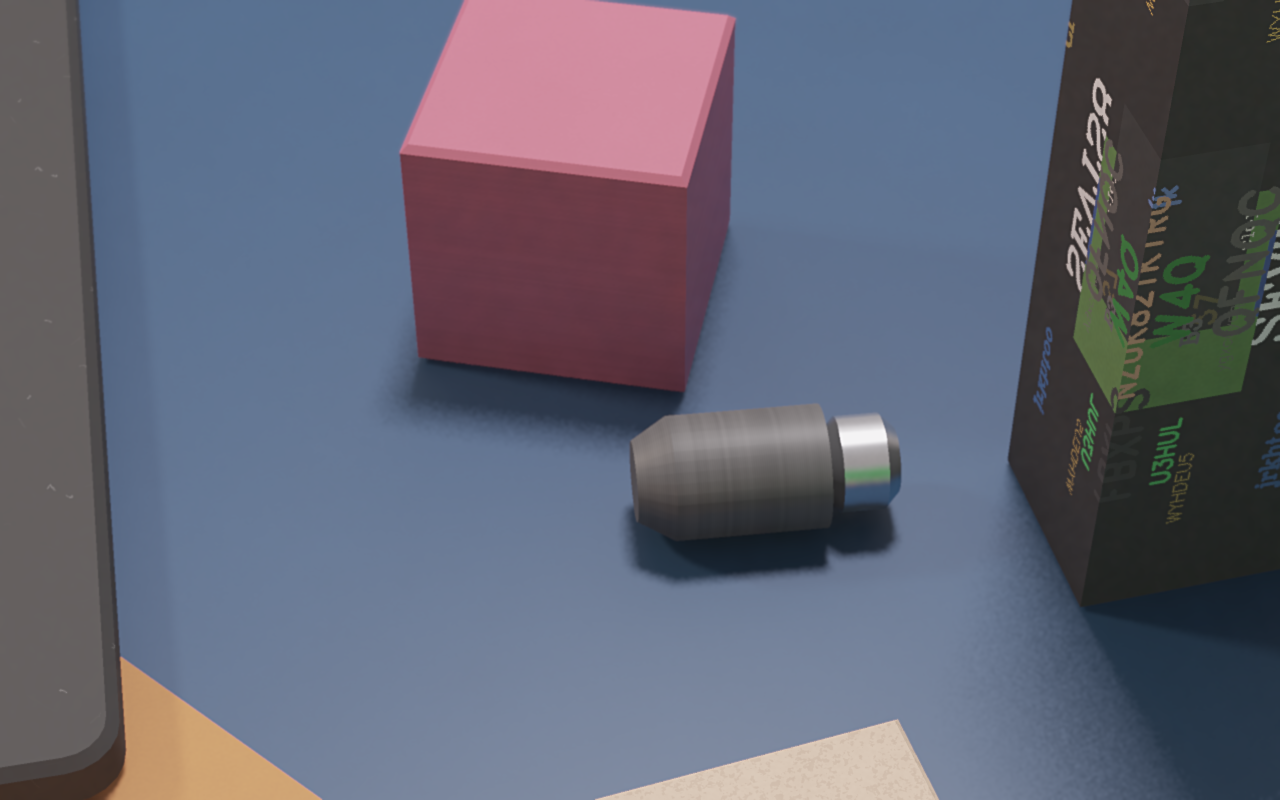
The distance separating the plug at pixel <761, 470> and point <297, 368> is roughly 10.8 centimeters.
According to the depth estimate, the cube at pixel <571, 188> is 46.5 centimeters from the camera.
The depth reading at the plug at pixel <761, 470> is 45.3 centimeters.
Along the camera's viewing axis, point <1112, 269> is 41.0 centimeters out.
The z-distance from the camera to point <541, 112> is 47.4 centimeters.
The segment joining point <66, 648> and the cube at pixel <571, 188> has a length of 12.6 centimeters.
